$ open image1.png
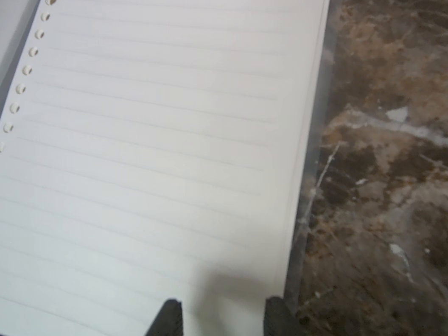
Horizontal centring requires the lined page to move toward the right.
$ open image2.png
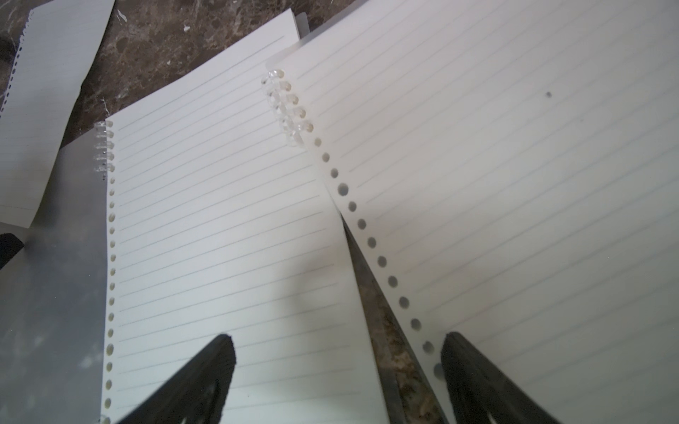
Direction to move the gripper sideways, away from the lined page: right.
